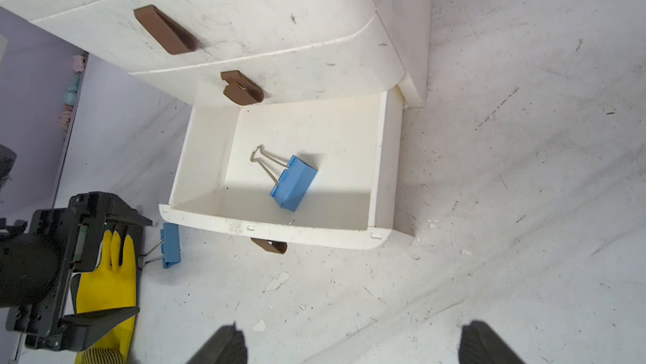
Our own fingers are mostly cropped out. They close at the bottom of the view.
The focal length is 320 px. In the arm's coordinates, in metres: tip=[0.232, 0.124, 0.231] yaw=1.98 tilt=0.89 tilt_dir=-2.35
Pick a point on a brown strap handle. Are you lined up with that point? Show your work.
Brown strap handle: pixel (178, 41)
Spot straight below the gripper: (454, 302)
Error right in the image ≈ -0.134 m
Error up in the image ≈ 0.156 m
Image right, in the arm's axes = (cos(yaw), sin(yaw)) = (cos(1.98), sin(1.98)) = (-0.398, 0.917)
Image up, in the arm's axes = (-sin(yaw), cos(yaw)) = (-0.917, -0.398)
Move = error right * image right + error up * image up = -0.134 * (-0.398, 0.917) + 0.156 * (-0.917, -0.398) = (-0.090, -0.185) m
Target = tip + move = (0.232, 0.124) + (-0.090, -0.185) = (0.142, -0.061) m
Length of the move = sqrt((-0.090)^2 + (-0.185)^2) = 0.206 m
Lined up (within 0.02 m)? 0.206 >= 0.02, so no
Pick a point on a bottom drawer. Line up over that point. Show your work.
Bottom drawer: pixel (340, 135)
Spot straight below the gripper: (454, 302)
Error right in the image ≈ -0.111 m
Error up in the image ≈ 0.166 m
Image right, in the arm's axes = (cos(yaw), sin(yaw)) = (cos(1.98), sin(1.98)) = (-0.398, 0.917)
Image up, in the arm's axes = (-sin(yaw), cos(yaw)) = (-0.917, -0.398)
Move = error right * image right + error up * image up = -0.111 * (-0.398, 0.917) + 0.166 * (-0.917, -0.398) = (-0.108, -0.168) m
Target = tip + move = (0.232, 0.124) + (-0.108, -0.168) = (0.124, -0.044) m
Length of the move = sqrt((-0.108)^2 + (-0.168)^2) = 0.200 m
Lined up before moving (within 0.02 m)? 0.200 >= 0.02, so no
